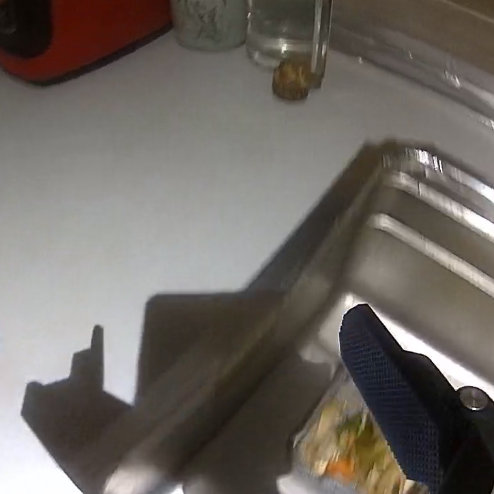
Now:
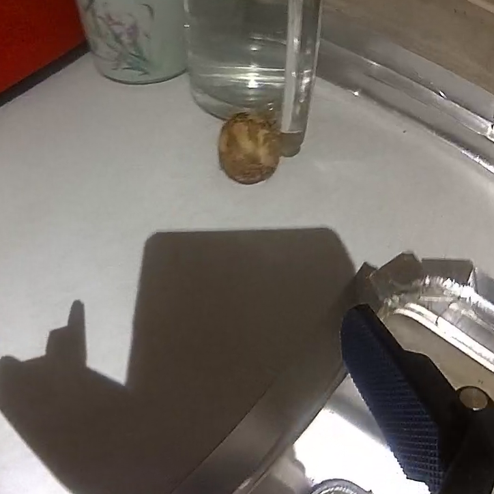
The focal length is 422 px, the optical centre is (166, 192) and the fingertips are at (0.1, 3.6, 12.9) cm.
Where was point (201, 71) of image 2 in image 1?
[256, 42]
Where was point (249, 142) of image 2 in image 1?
[293, 74]
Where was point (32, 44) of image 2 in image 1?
[135, 21]
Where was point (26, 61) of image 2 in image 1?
[130, 32]
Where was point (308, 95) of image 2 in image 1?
[325, 57]
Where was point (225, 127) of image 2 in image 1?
[277, 68]
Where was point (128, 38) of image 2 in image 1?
[208, 18]
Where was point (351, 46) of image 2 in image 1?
[350, 29]
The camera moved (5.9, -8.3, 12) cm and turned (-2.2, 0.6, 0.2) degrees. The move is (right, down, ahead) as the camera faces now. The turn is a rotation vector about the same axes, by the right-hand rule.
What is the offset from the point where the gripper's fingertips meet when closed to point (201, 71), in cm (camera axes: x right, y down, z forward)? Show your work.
Match in image 1: (256, 42)
Lens distortion: too large to triangulate
Depth ~ 24.5 cm
Right of the camera ~ 2.1 cm
Down from the camera ~ -7.3 cm
From the fingertips = (right, down, depth) - fingertips = (2.1, -7.3, 24.5) - (0.1, 3.6, 12.9) = (2.0, -10.9, 11.6) cm
Between the fingers? no
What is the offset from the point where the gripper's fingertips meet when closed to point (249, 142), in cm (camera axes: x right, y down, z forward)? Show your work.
Match in image 1: (293, 74)
Lens distortion: too large to triangulate
Depth ~ 20.2 cm
Right of the camera = (x - centre x) * depth / focal length = (249 - 166) * 20.2 / 422 = 4.0 cm
Down from the camera = (y - centre y) * depth / focal length = (142 - 192) * 20.2 / 422 = -2.4 cm
From the fingertips = (right, down, depth) - fingertips = (4.0, -2.4, 20.2) - (0.1, 3.6, 12.9) = (3.9, -6.0, 7.3) cm
Between the fingers? no
